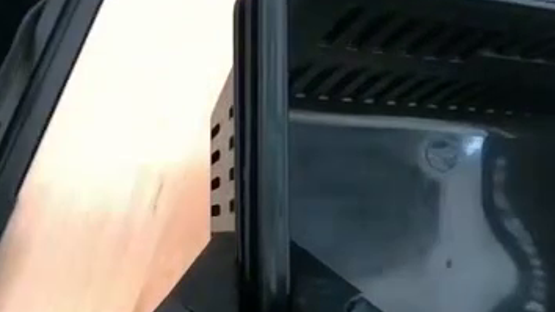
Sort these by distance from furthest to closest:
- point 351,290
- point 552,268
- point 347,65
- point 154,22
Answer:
point 154,22, point 552,268, point 347,65, point 351,290

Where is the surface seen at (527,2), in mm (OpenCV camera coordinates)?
(50, -31, 111)

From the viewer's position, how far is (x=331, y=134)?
0.492 ft

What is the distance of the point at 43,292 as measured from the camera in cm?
17.5

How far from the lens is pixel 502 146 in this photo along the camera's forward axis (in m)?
0.17

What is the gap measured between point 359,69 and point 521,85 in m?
0.05

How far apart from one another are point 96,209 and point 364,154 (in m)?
0.10

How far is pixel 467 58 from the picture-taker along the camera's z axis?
0.13 m

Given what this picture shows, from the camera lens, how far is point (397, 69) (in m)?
0.14

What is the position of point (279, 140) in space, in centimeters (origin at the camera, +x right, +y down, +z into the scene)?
(0.0, -0.2, 8.2)

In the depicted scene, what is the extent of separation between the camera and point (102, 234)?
0.18 meters

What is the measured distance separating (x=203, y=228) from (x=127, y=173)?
36 millimetres

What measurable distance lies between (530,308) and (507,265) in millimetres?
14

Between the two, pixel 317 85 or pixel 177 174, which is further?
pixel 177 174

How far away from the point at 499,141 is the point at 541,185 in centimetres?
1.8

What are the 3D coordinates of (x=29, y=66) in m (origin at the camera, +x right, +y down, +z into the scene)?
(-0.098, -0.035, 0.188)

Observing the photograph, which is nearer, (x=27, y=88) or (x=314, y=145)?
(x=314, y=145)

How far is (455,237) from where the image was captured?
157 millimetres

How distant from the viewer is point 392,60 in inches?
5.15

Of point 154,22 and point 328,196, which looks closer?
point 328,196

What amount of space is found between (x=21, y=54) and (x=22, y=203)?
58 millimetres

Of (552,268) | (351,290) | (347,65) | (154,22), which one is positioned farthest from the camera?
(154,22)

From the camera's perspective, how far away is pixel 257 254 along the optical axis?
0.264ft
